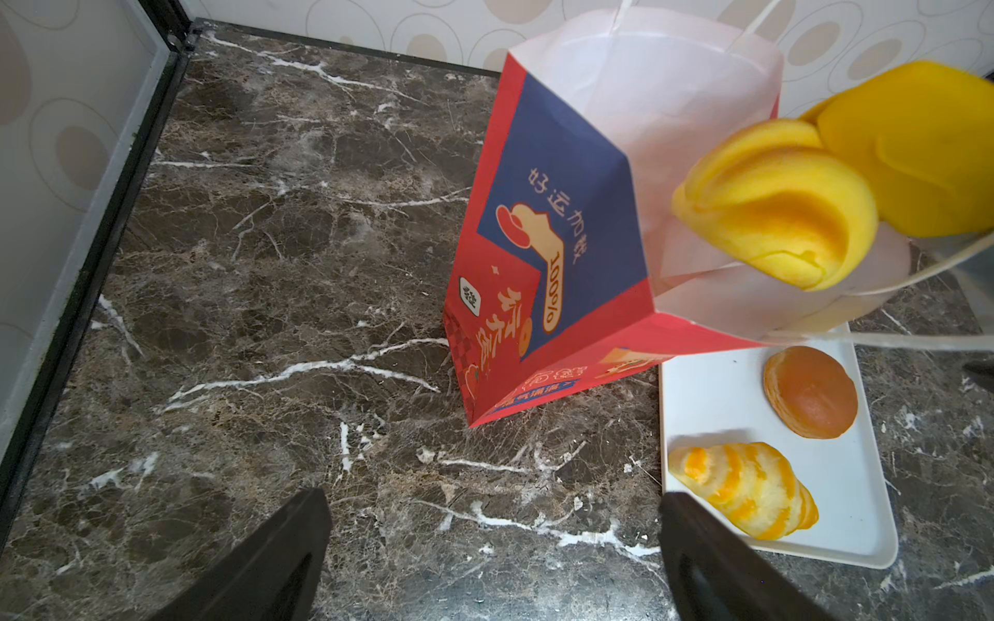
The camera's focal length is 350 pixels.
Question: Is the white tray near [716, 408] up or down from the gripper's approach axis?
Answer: down

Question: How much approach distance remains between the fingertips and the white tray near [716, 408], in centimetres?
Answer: 23.9 cm

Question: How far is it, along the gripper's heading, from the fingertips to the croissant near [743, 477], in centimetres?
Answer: 16.2 cm

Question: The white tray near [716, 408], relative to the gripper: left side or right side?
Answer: right

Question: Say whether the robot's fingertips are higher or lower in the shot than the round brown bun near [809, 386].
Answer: lower

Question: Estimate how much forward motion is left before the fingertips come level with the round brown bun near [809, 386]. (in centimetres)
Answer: 23.6 cm

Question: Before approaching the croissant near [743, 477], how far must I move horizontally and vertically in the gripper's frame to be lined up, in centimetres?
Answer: right 23.6 cm, down 19.2 cm

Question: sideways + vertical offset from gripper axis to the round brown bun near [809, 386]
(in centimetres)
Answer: right 34.2 cm, down 15.1 cm

